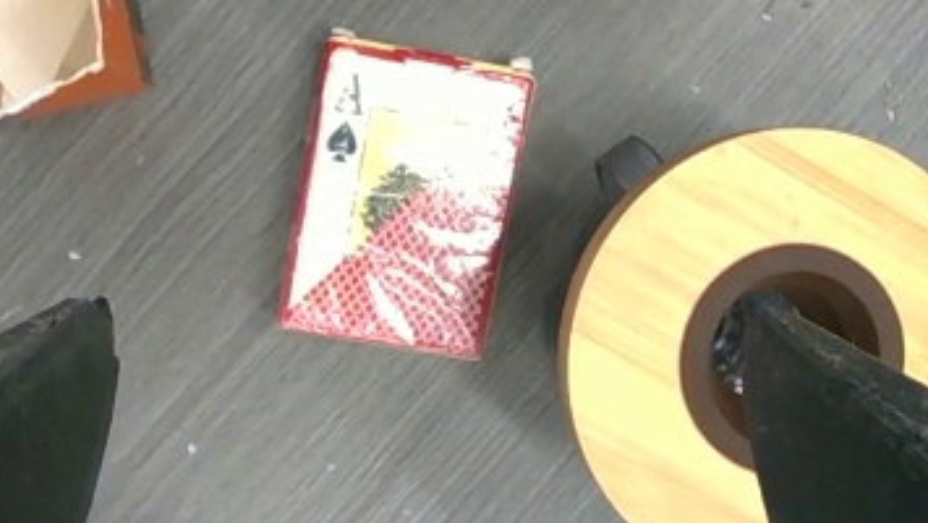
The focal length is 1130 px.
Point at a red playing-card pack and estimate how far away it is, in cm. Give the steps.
Pixel: (424, 111)
Edges: (381, 342), (431, 53)
Span in the image = sqrt((431 - 381)^2 + (342 - 53)^2) = 293 px
Actual span: about 9.1 cm
Distance from the camera = focal length * actual span / span in the image = 1130 * 9.1 / 293 = 35.1 cm
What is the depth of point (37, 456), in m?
0.122
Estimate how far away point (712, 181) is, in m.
0.285
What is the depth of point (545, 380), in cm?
38.2
